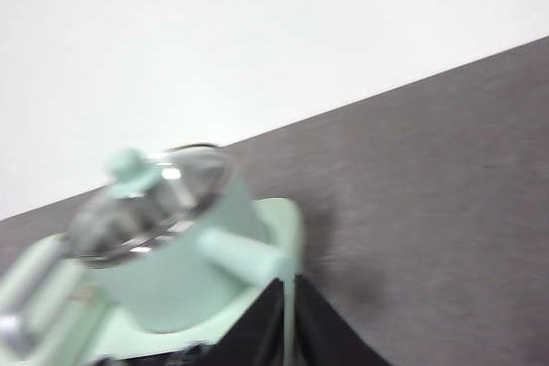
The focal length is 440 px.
Query: Identify whether the chrome handle is left or right of the gripper in the image.
Result: Left.
Query: Which way, up or down in its own camera frame, should the end effector shift to point directly at the chrome handle?
Result: Down.
Query: How deep is the chrome handle relative to the fingertips, in the gripper's pointing direction?
Result: 18.7cm.
